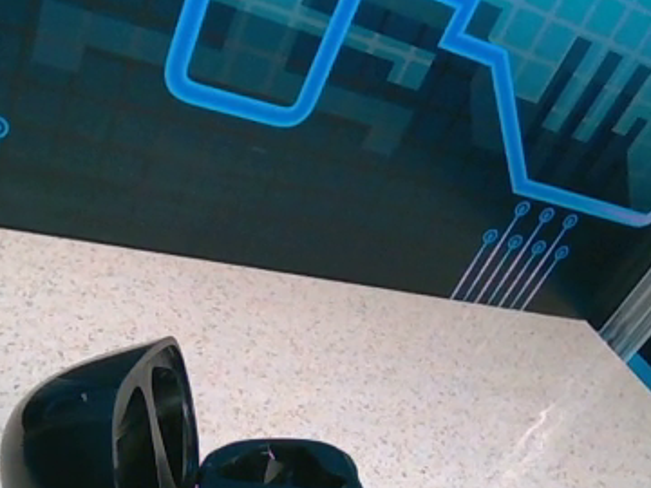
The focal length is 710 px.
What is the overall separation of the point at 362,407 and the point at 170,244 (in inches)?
8.93

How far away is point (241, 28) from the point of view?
0.553 meters

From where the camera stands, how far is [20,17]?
49.1cm

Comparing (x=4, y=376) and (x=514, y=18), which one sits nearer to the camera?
(x=4, y=376)

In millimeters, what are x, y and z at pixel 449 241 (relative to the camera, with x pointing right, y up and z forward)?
(129, 1, 757)

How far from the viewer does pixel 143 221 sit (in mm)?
613

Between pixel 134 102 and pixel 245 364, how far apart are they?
223mm

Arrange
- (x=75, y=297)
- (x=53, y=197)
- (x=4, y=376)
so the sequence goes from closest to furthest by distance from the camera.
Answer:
(x=4, y=376)
(x=75, y=297)
(x=53, y=197)

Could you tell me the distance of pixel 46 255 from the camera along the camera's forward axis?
21.95 inches

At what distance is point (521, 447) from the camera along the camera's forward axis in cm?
61.7

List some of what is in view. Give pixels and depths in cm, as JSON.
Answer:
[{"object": "lid", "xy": [100, 461], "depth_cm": 6.1}]

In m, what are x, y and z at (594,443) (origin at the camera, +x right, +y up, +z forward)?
(0.256, -0.191, 0.675)

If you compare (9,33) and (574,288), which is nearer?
(9,33)

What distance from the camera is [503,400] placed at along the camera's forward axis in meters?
0.672

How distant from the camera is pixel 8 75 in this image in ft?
1.665

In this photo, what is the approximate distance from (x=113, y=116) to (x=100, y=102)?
0.015 m

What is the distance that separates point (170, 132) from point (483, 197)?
33.1 cm

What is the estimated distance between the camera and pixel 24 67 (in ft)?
1.670
